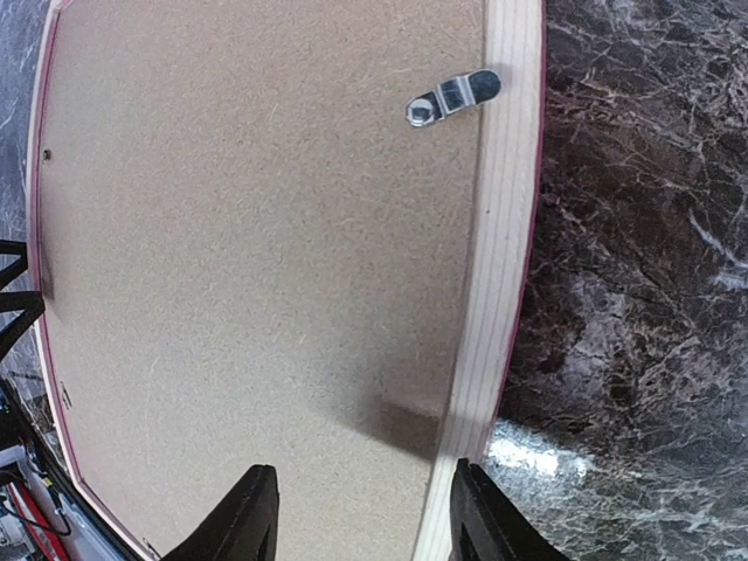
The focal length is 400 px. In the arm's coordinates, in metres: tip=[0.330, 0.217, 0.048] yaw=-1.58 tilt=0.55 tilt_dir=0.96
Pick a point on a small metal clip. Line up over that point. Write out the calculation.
Small metal clip: pixel (465, 90)
Where the gripper would land: (403, 438)
Gap right in the picture ≈ 0.019 m
Gap up in the picture ≈ 0.096 m
Picture right, in the arm's axes = (cos(yaw), sin(yaw)) = (cos(-1.58), sin(-1.58)) = (-0.009, -1.000)
Picture up, in the arm's axes = (-sin(yaw), cos(yaw)) = (1.000, -0.009)
Move = gap right × picture right + gap up × picture up = 0.019 × (-0.009, -1.000) + 0.096 × (1.000, -0.009) = (0.096, -0.020) m
Goal = tip + move = (0.330, 0.217) + (0.096, -0.020) = (0.426, 0.197) m
Distance to move = √(0.096² + (-0.020)²) = 0.098 m
Lined up before moving (within 0.02 m)? 0.098 ≥ 0.02, so no
